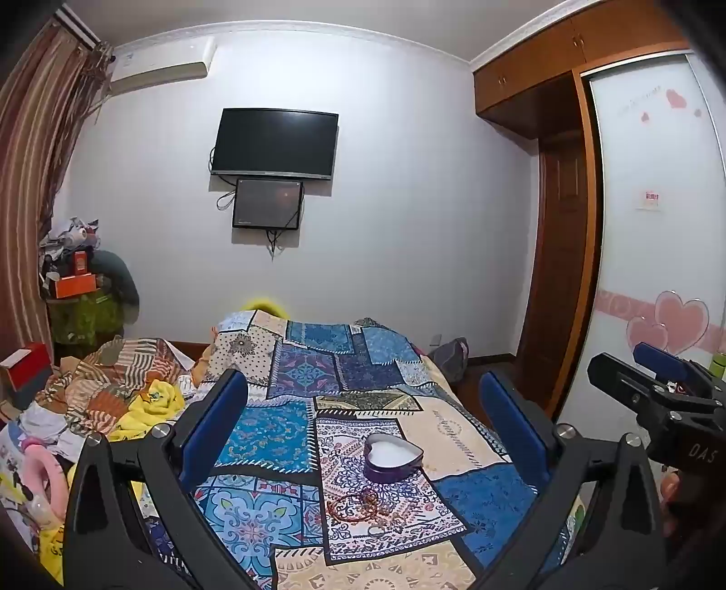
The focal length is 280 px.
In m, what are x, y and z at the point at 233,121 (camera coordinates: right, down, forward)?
(-0.761, -0.998, 1.278)

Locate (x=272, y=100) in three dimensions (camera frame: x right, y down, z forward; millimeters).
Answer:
(-568, -1199, 1368)

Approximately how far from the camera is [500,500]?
27.9cm

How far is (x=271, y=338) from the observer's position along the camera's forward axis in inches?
34.26

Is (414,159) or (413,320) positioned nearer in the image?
(414,159)

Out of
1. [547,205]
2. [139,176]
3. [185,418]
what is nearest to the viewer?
[185,418]

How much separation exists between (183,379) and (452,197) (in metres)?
1.85

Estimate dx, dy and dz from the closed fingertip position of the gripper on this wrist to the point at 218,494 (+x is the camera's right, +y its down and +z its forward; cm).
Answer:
(-19.4, 23.6, 13.3)

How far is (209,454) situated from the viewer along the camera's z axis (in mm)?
72

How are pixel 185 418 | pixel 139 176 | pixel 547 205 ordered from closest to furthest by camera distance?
pixel 185 418, pixel 139 176, pixel 547 205

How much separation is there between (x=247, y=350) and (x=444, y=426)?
0.59 metres

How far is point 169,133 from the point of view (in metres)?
1.23

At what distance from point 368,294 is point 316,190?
2.384ft

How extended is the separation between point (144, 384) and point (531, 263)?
2.63 metres

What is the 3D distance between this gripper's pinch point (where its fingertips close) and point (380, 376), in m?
0.77

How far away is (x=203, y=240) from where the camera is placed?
1.45 meters

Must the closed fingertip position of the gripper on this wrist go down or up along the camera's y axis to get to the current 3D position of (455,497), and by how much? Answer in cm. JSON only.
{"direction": "down", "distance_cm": 25.5}

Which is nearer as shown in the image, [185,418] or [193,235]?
[185,418]

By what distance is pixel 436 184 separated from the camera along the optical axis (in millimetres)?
1745

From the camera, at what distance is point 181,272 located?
144.4cm

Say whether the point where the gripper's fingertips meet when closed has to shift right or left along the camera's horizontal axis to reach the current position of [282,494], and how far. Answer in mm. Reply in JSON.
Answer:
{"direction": "left", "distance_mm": 111}

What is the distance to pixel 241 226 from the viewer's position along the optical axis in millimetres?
1437

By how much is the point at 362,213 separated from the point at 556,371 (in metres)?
1.79

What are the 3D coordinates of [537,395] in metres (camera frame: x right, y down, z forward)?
(1.350, 0.796, 1.756)

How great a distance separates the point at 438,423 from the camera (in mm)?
534

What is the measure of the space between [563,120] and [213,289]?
2655 millimetres

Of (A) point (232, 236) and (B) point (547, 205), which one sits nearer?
(A) point (232, 236)
